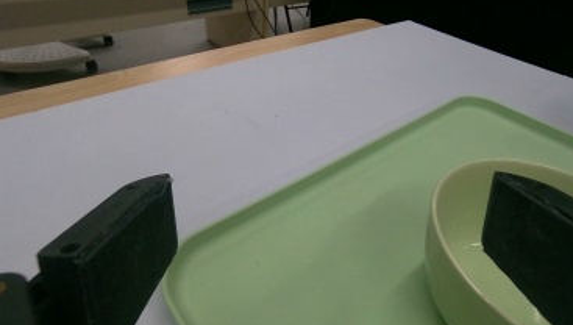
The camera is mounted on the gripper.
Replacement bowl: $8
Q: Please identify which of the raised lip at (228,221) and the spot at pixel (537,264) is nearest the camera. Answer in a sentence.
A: The spot at pixel (537,264) is closer to the camera.
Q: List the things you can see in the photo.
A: There is a green tray, a pale green bowl, a white tabletop, two dark gripper fingers and some furniture in the background.
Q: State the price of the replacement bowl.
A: The replacement bowl costs $8.
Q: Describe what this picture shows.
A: A robot gripper's two dark fingers are held over a white-topped table with a light green tray and a pale green bowl on it.
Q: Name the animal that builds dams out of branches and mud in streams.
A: The beaver builds dams out of branches and mud.
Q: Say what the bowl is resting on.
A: A green tray
